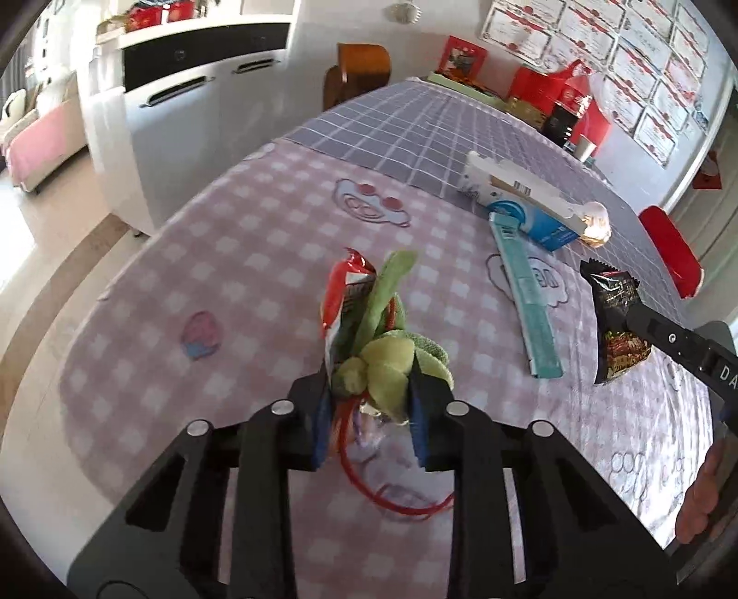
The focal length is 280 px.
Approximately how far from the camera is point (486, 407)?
13.5 centimetres

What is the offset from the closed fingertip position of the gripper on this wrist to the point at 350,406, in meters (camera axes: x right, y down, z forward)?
(-0.007, 0.011, -0.031)

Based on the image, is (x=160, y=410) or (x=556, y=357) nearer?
(x=160, y=410)

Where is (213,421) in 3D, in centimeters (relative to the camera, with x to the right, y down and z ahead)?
(-6.9, 6.0, 10.0)

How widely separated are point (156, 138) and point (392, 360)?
3.311 feet

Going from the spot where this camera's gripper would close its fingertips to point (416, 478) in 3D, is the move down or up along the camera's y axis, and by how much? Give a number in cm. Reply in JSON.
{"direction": "down", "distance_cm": 5.3}

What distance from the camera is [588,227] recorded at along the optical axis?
0.820 feet

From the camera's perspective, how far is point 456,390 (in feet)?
0.453

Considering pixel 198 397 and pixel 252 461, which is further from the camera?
pixel 198 397

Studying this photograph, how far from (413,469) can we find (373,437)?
2.5 centimetres

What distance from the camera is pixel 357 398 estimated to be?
0.314 feet

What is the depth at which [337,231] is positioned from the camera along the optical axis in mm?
189

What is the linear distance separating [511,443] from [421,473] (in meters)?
0.061

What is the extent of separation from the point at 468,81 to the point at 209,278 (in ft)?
3.600

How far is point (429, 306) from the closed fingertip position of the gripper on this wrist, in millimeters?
56

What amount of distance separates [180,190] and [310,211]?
1016mm

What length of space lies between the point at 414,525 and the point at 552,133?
42.12 inches

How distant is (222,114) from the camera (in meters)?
0.875

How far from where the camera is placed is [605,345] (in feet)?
0.399

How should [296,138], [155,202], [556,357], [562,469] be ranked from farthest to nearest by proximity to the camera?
[155,202]
[296,138]
[556,357]
[562,469]

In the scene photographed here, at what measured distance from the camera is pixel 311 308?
148 mm

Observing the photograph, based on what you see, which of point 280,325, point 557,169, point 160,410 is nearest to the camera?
point 160,410

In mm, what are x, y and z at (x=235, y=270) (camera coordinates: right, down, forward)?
(-77, -8, 150)

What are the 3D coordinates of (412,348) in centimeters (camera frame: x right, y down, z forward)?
(1.5, 2.3, 9.9)

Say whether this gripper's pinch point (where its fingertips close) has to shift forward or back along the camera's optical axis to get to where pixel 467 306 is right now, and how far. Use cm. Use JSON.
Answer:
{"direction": "forward", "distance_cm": 4.6}

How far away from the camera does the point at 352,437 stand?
11.0 cm
